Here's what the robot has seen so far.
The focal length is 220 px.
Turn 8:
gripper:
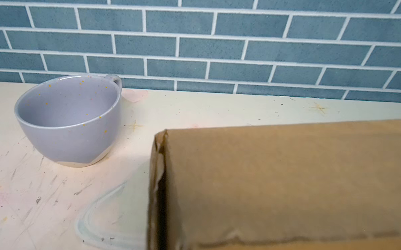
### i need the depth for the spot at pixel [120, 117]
About 10.7 inches

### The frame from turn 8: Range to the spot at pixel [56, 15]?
About 15.1 inches

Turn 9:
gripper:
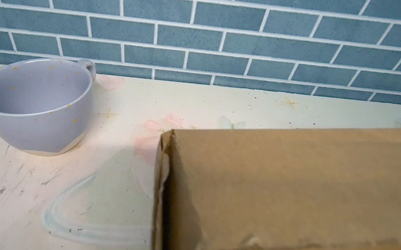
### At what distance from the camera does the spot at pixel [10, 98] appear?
About 10.1 inches

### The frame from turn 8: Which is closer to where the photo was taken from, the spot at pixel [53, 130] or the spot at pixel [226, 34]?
The spot at pixel [53, 130]

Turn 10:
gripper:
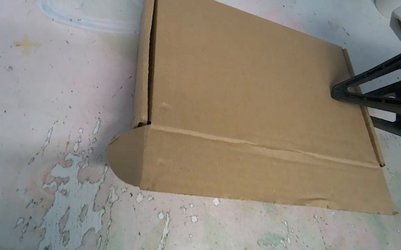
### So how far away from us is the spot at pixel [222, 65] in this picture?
About 9.1 inches

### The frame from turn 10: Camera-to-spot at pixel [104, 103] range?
About 8.5 inches

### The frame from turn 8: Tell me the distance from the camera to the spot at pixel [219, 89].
About 19.1 inches

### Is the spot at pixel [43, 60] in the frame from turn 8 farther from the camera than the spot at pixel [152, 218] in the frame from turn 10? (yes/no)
Yes

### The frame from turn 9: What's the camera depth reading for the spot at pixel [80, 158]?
About 9.9 inches

